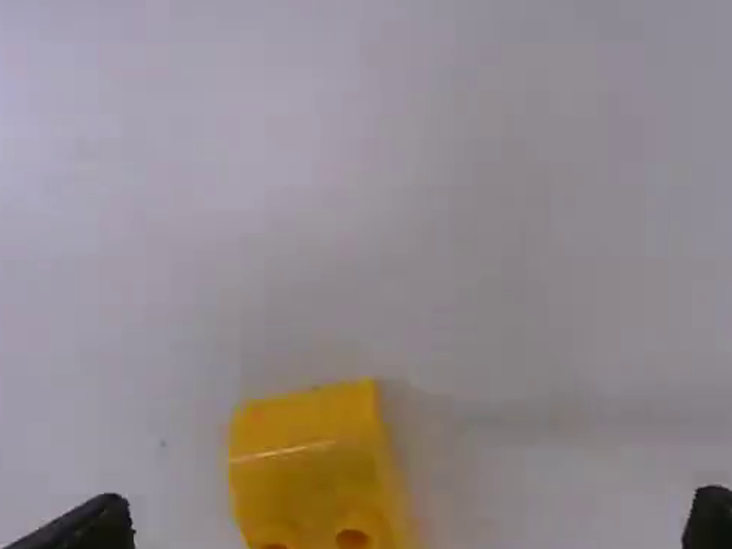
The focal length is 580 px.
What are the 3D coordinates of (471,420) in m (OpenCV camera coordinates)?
(0.022, 0.031, 0.120)

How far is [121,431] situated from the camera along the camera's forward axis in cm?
13.2

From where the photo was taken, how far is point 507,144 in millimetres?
106

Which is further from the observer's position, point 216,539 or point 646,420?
point 216,539

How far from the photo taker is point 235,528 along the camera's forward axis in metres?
0.135

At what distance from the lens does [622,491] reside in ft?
0.393

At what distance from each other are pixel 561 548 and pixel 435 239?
0.251ft

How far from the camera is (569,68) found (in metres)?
0.101

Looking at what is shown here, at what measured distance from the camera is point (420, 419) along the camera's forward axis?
122 mm

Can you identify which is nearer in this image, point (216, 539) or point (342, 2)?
point (342, 2)

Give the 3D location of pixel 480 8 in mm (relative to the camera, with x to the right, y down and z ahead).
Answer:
(20, -45, 101)

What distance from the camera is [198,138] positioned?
11.3 cm

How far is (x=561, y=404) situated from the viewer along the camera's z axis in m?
0.117

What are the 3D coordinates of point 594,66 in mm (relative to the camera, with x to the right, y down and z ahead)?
(40, -36, 101)

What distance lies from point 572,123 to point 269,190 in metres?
0.057

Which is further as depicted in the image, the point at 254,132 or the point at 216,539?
the point at 216,539

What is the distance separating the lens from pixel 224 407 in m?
0.127

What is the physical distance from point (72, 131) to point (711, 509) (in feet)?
0.423

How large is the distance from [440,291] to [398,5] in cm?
5.2

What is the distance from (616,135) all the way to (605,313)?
0.034m

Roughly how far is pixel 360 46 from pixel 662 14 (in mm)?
52
